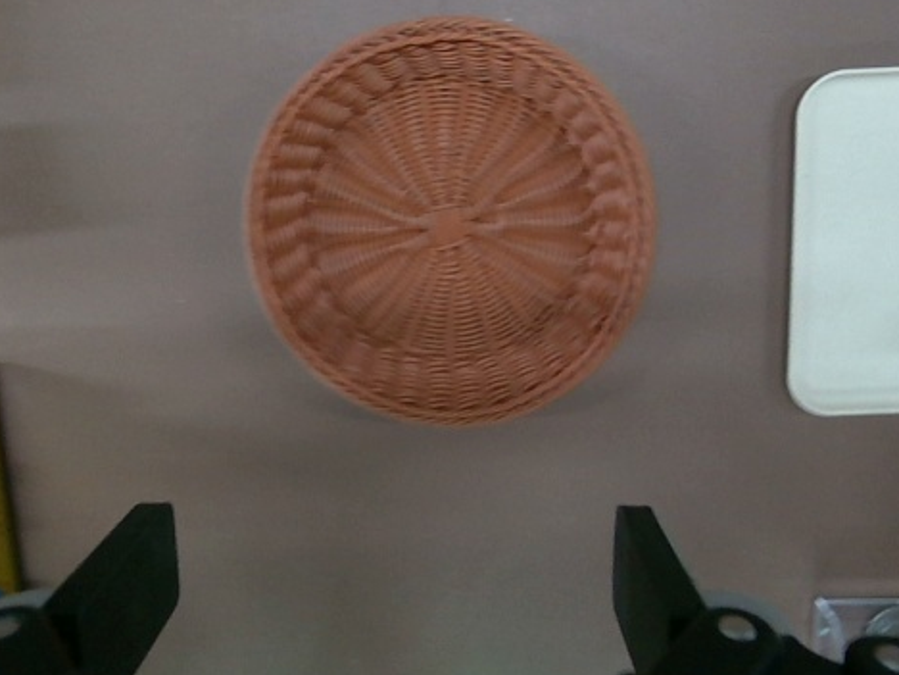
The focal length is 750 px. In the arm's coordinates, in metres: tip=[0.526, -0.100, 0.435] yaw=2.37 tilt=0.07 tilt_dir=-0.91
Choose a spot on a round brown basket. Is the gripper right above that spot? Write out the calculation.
Round brown basket: at (454, 204)
Where the gripper would land: (474, 259)
Error right in the image ≈ -0.015 m
Error up in the image ≈ 0.043 m
Image right, in the arm's axes = (cos(yaw), sin(yaw)) = (cos(2.37), sin(2.37)) = (-0.717, 0.697)
Image up, in the arm's axes = (-sin(yaw), cos(yaw)) = (-0.697, -0.717)
Move = error right · image right + error up · image up = -0.015 · (-0.717, 0.697) + 0.043 · (-0.697, -0.717) = (-0.019, -0.041) m
New position = tip + move = (0.526, -0.100) + (-0.019, -0.041) = (0.507, -0.141) m
Length of the move = √((-0.019)² + (-0.041)²) = 0.045 m
Lined up (within 0.02 m)? 0.045 ≥ 0.02, so no
